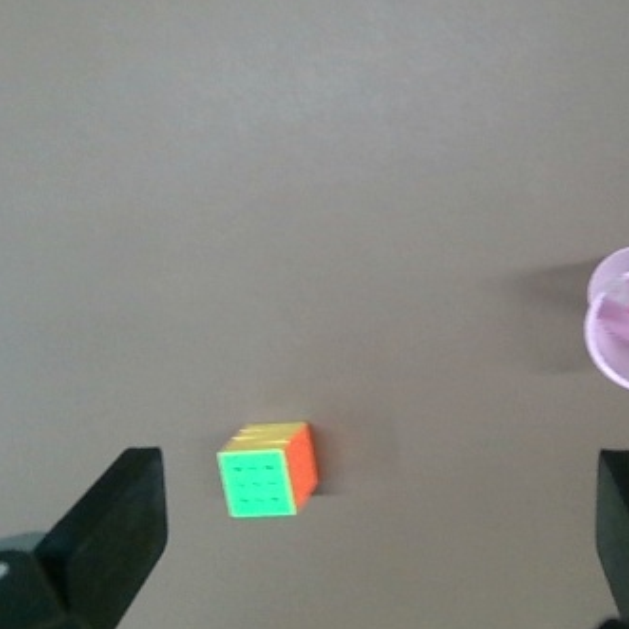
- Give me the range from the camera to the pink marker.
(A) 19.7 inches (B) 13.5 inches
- A
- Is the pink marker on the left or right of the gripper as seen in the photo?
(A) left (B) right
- B
